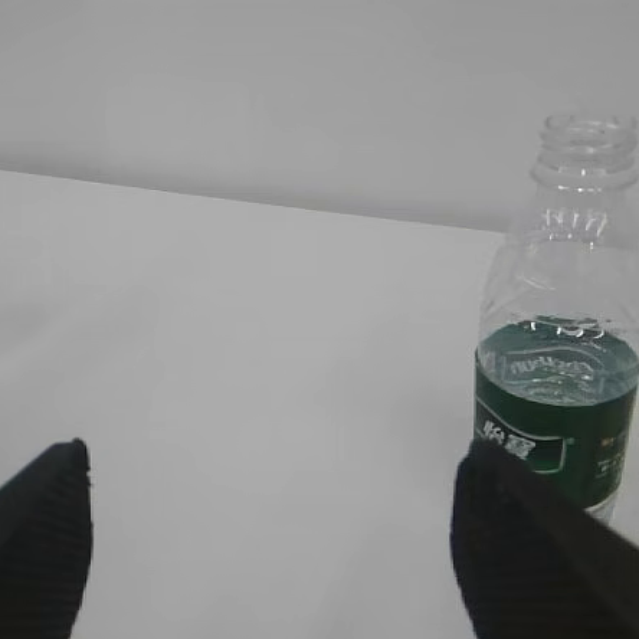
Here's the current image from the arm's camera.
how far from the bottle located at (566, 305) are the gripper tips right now 161 millimeters
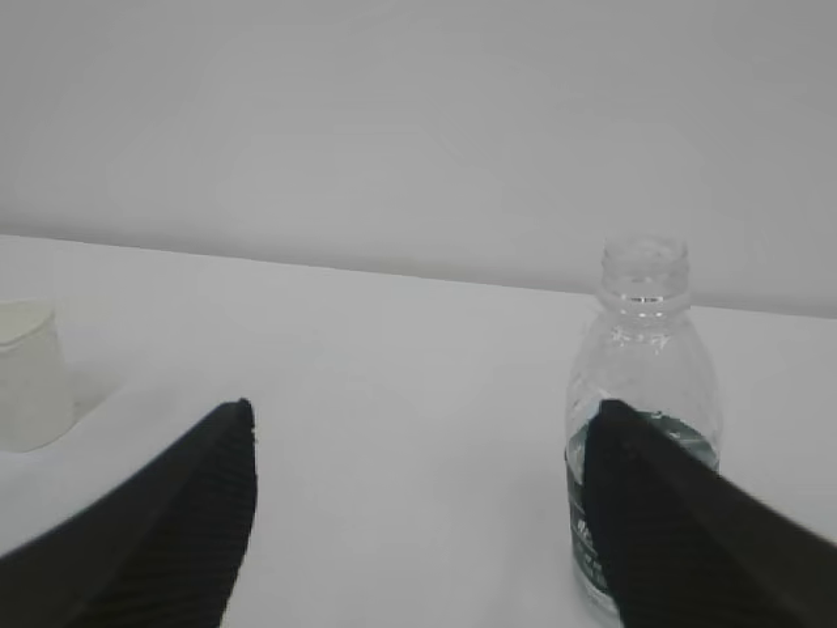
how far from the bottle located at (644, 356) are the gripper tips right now 136 millimeters
